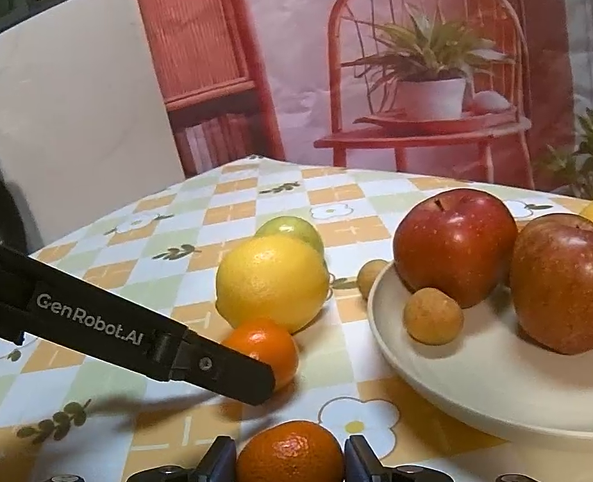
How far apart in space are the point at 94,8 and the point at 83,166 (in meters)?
0.463

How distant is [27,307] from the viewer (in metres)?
0.112

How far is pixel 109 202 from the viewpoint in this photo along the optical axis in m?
1.323

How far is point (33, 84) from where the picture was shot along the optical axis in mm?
1179

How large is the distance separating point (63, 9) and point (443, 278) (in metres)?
1.317

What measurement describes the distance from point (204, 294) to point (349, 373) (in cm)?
14.5

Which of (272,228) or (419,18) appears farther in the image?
(419,18)

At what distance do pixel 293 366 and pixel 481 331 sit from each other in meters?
0.096

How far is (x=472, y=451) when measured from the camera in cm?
16.2

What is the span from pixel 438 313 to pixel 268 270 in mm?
87

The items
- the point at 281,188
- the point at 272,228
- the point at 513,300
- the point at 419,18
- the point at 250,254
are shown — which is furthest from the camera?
the point at 419,18

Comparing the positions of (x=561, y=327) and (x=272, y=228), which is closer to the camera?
(x=561, y=327)

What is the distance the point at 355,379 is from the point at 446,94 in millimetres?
820

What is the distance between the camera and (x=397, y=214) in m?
0.408

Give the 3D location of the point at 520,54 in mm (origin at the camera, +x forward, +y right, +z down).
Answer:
(859, 451, -405)

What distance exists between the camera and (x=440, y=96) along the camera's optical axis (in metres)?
0.901

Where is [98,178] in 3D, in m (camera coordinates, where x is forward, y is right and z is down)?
(1.292, -0.562, -0.198)

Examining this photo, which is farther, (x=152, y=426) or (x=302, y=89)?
(x=302, y=89)

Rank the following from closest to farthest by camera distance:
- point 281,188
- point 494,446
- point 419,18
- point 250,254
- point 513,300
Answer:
1. point 494,446
2. point 513,300
3. point 250,254
4. point 281,188
5. point 419,18

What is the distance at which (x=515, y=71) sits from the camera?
34.39 inches

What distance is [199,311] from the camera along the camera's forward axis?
0.312 metres

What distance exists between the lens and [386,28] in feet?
2.805

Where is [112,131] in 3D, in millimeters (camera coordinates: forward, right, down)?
(1246, -503, -323)
